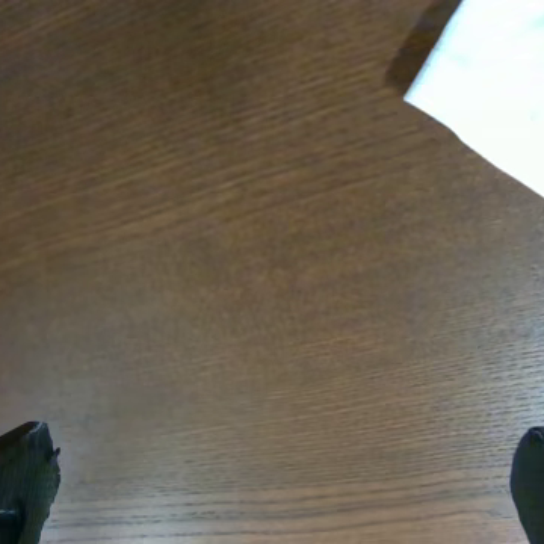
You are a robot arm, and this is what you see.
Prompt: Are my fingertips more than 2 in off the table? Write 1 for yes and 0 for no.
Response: 1

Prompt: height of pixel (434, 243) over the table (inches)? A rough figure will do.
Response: About 0 in

